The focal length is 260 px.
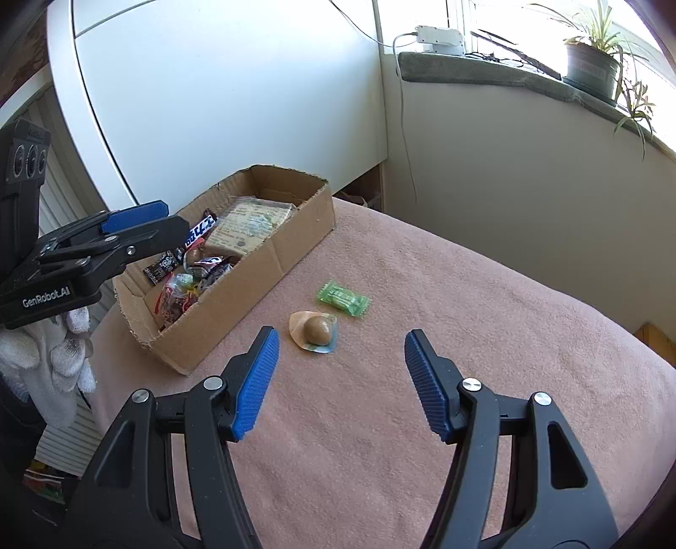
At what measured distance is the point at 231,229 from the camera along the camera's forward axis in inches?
11.22

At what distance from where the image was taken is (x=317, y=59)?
15.51 inches

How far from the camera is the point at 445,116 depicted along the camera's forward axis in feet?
1.652

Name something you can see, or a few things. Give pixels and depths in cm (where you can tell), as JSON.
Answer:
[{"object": "clear wrapper", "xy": [316, 330]}, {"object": "green wrapped candy", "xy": [343, 297], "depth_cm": 24.3}, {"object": "cardboard box", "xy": [271, 270], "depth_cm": 25.4}, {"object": "pink cloth", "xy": [465, 338], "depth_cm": 20.0}]

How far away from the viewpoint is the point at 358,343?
21.5 centimetres

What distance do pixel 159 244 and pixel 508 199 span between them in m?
0.658

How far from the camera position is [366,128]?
23.48 inches

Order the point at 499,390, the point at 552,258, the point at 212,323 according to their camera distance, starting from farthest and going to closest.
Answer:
the point at 552,258 > the point at 212,323 > the point at 499,390

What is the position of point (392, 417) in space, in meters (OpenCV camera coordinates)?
(0.040, 0.114, 0.168)

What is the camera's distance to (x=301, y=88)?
0.410m

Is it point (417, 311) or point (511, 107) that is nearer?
point (417, 311)

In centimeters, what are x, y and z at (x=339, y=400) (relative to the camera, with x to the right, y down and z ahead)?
(0.0, 10.5, 18.3)

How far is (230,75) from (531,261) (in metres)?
0.776

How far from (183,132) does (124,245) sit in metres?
0.299

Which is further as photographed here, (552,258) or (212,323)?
(552,258)

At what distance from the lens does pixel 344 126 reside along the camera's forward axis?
54.1cm

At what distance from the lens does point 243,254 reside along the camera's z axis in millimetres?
261

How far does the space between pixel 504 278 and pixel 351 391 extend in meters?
0.189
